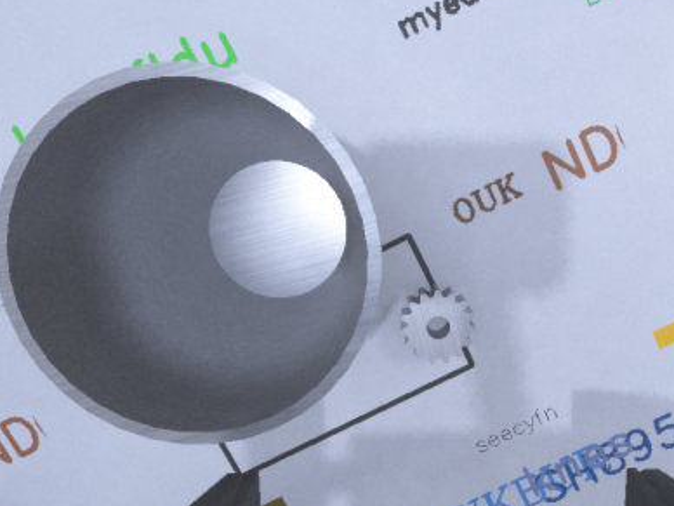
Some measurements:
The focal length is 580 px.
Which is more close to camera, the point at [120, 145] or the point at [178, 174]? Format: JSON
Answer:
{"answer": "point at [120, 145]"}
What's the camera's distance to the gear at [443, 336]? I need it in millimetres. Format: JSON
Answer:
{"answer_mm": 224}
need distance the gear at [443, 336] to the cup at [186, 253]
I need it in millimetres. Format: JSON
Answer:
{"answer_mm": 102}
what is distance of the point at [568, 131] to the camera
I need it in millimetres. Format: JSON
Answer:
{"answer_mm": 223}
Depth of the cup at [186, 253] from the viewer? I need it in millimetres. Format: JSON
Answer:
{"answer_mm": 218}
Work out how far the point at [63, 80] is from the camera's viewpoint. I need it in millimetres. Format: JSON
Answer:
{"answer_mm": 241}
